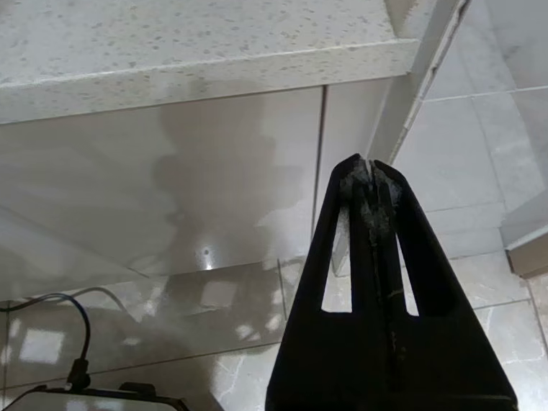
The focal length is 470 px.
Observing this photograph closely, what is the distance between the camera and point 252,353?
1.009m

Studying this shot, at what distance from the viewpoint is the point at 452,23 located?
0.747ft

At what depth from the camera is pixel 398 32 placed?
0.258 meters

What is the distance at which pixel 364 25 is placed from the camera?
0.271 meters

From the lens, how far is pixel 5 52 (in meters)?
0.288

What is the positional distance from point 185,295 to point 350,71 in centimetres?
82.5

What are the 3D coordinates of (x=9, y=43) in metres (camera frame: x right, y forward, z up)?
(-0.156, 0.290, 0.097)

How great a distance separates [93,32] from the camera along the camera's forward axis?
0.288m

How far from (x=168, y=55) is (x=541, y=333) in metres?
1.080

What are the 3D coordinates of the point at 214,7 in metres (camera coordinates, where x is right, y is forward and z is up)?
(-0.036, 0.287, 0.122)

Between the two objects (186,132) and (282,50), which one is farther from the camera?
(186,132)

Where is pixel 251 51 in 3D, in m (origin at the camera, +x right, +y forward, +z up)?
(-0.013, 0.275, 0.091)

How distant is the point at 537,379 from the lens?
0.996 m

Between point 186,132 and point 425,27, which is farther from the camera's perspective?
point 186,132

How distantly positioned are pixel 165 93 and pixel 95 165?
0.168 m

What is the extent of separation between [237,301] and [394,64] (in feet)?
2.668

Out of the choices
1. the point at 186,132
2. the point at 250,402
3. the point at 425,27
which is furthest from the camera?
the point at 250,402

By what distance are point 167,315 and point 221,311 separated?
0.375 ft

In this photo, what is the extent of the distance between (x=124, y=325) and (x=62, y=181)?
632 millimetres

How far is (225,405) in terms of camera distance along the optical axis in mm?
993

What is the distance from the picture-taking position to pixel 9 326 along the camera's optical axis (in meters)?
1.047

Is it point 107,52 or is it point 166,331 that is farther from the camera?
point 166,331

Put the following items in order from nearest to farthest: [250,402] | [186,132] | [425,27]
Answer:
[425,27] → [186,132] → [250,402]
